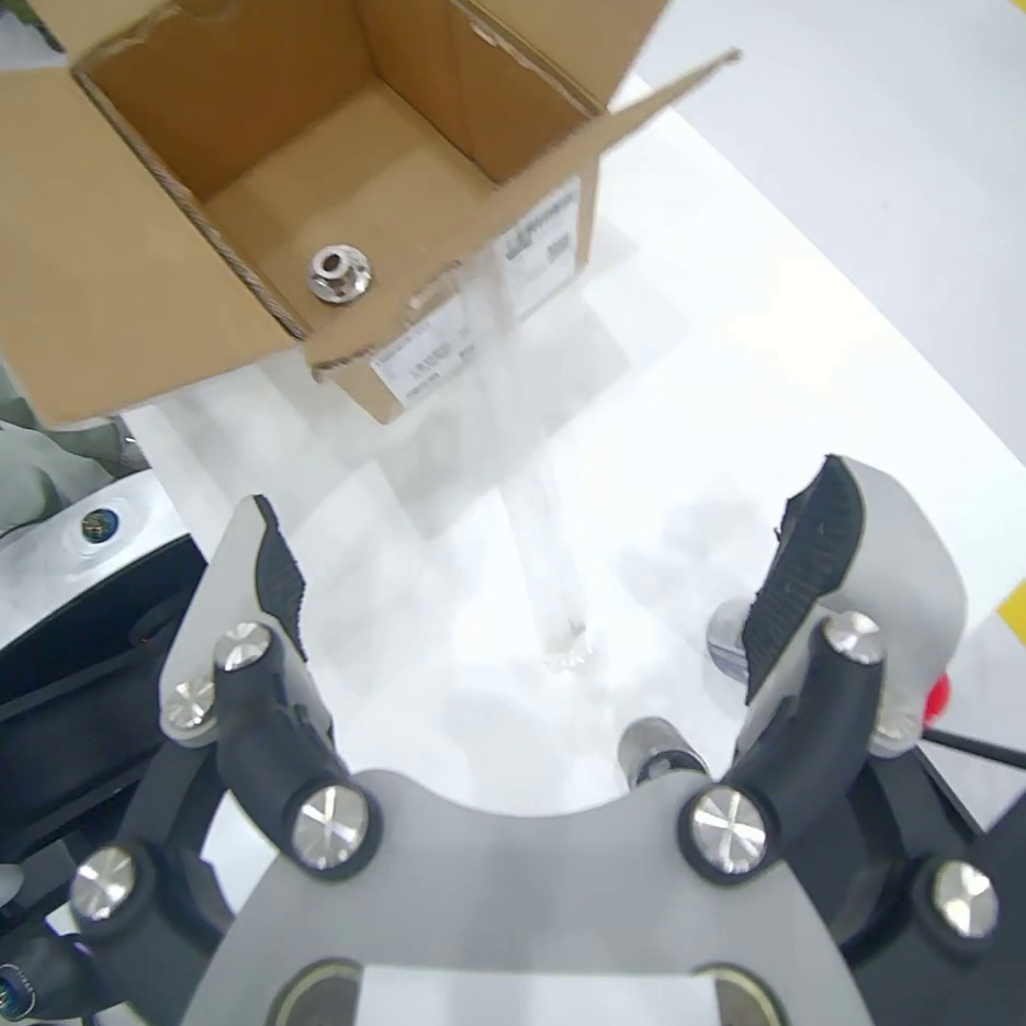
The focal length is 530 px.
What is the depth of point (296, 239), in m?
0.48
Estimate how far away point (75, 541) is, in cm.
65.8
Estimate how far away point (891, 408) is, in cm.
44.2
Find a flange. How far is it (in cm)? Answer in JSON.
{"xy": [340, 274], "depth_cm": 45.0}
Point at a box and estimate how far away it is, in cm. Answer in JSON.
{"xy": [89, 239], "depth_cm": 27.6}
